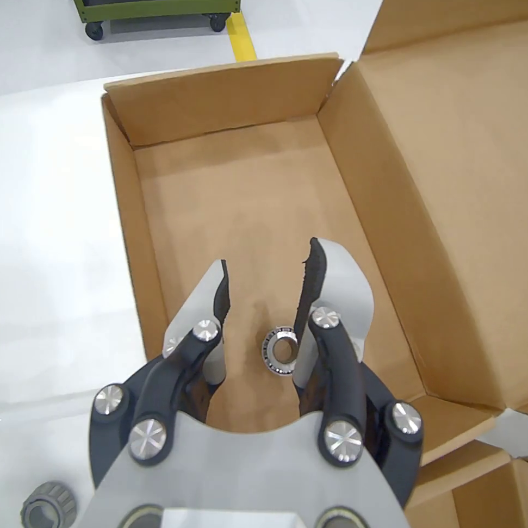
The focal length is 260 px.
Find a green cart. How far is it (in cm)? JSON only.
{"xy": [98, 3], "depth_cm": 92.9}
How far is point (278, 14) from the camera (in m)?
1.157
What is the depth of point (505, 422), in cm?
15.7
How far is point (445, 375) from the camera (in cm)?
19.2
